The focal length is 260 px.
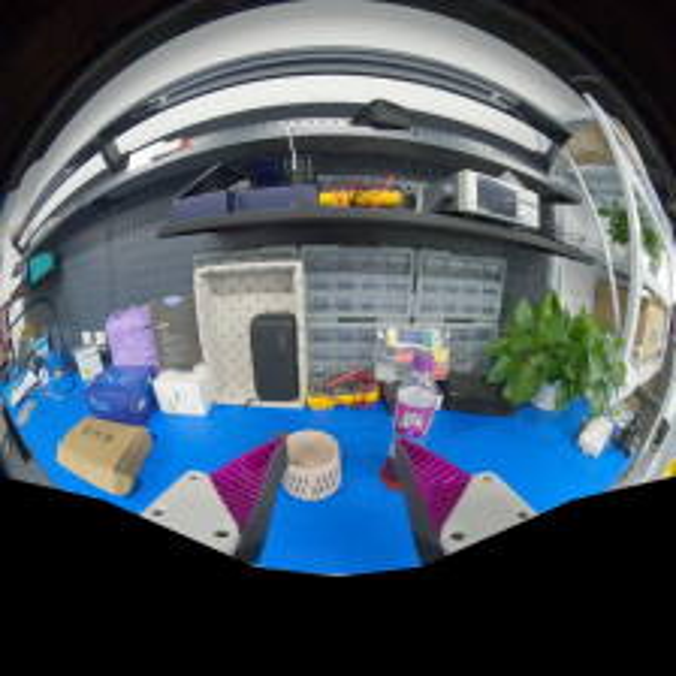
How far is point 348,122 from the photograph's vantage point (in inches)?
22.86

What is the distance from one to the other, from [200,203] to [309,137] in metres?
0.292

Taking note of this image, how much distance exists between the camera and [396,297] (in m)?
0.648

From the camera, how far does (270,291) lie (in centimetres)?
61.1

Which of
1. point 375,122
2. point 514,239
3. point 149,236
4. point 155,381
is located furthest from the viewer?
point 149,236

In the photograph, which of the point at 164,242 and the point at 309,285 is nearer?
the point at 309,285

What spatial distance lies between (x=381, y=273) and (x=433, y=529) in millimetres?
606

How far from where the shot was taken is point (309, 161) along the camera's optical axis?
0.544 metres

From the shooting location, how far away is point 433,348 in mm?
639

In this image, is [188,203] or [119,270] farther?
[119,270]

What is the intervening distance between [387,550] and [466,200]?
23.41 inches

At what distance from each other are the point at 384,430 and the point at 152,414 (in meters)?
0.595

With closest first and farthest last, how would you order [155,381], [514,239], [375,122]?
[375,122] < [514,239] < [155,381]

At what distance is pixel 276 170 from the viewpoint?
56.2 centimetres

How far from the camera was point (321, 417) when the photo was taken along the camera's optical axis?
0.597 metres

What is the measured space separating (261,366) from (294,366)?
79 mm

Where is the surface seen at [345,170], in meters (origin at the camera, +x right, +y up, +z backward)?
(0.020, 0.494, -0.672)

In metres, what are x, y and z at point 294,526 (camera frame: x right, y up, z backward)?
(-0.068, -0.289, -0.320)

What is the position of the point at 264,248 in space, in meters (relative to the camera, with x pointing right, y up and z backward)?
(-0.179, 0.211, -0.591)

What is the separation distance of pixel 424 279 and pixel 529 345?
310 mm

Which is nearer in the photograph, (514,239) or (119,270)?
(514,239)

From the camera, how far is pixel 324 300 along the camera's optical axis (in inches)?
25.36

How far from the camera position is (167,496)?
71 mm
